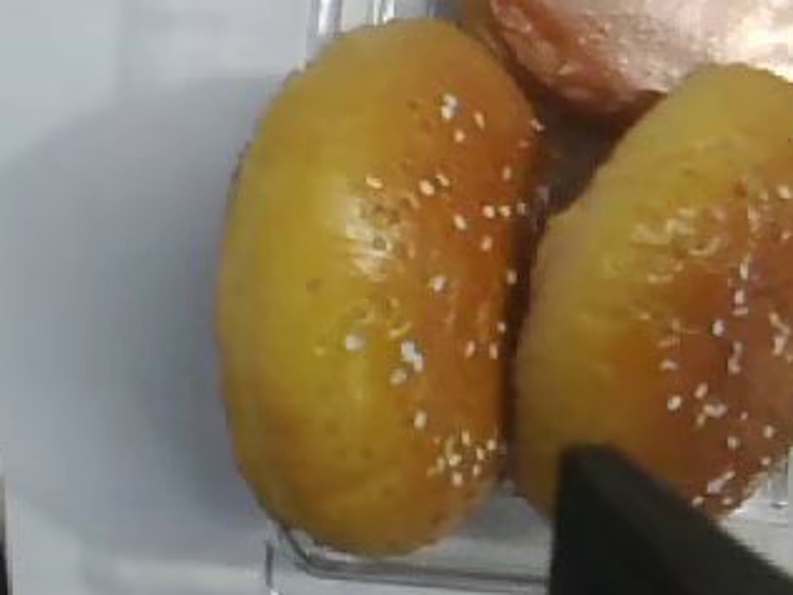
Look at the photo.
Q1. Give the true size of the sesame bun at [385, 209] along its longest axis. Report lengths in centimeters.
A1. My estimate is 8.6 centimetres.

